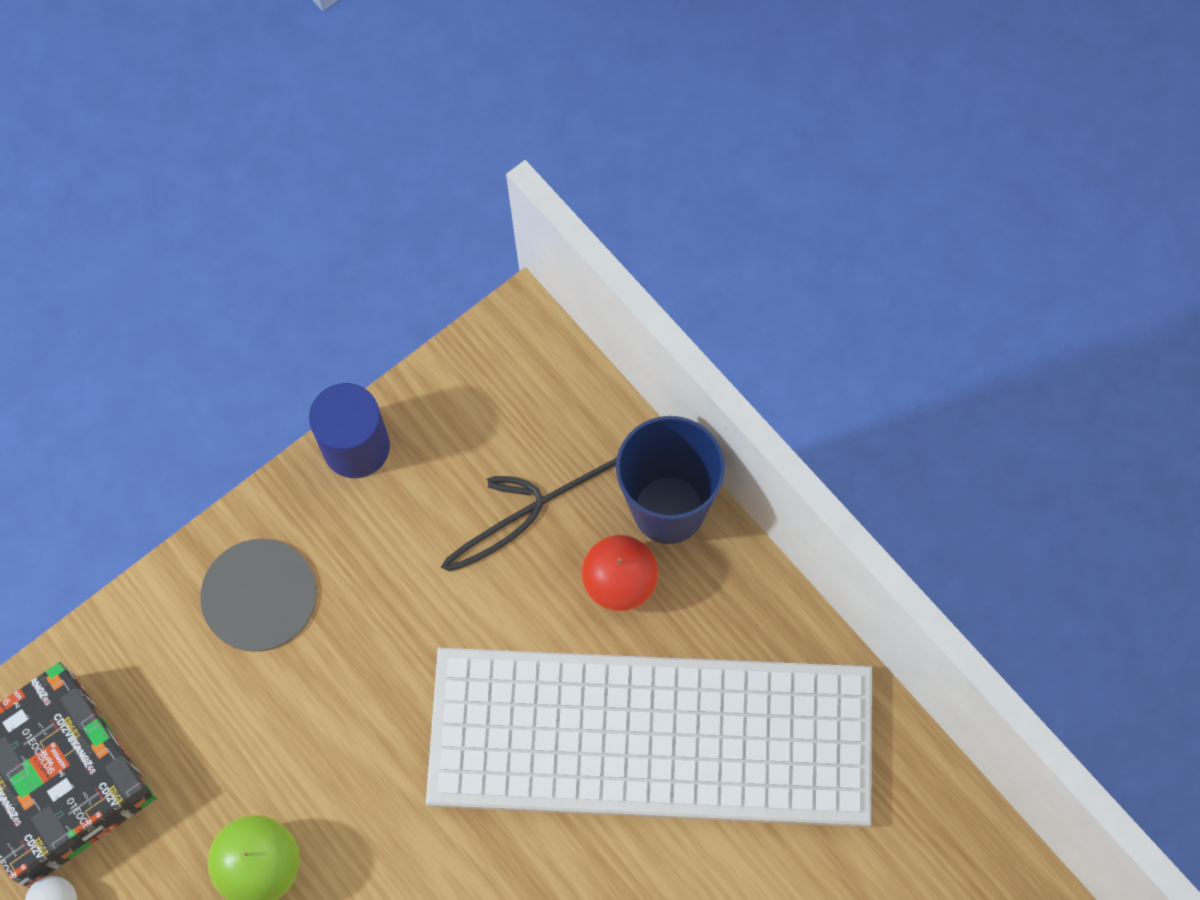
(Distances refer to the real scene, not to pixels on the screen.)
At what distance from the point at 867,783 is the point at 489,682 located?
318 mm

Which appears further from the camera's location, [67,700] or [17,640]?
[17,640]

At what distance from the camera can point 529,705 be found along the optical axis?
169.4 cm

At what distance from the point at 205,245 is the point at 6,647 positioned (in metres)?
0.596

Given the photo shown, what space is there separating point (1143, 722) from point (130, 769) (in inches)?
54.43

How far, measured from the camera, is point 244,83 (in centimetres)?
287.4

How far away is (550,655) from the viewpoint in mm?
1707

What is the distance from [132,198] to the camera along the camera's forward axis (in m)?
2.818

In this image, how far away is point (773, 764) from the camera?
1670 millimetres

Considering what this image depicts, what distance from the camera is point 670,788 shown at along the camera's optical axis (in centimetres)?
166.9

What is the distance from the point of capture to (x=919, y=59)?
286.5 cm

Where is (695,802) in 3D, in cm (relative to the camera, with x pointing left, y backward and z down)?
(-7.7, -166.4, 28.3)

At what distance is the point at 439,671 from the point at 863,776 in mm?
356

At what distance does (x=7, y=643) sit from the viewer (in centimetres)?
261.3

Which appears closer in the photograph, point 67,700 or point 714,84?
point 67,700

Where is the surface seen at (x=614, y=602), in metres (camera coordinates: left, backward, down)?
(-0.012, -1.693, 0.125)

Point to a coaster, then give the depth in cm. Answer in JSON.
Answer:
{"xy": [258, 595], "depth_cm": 174.0}

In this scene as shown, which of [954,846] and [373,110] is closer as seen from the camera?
[954,846]
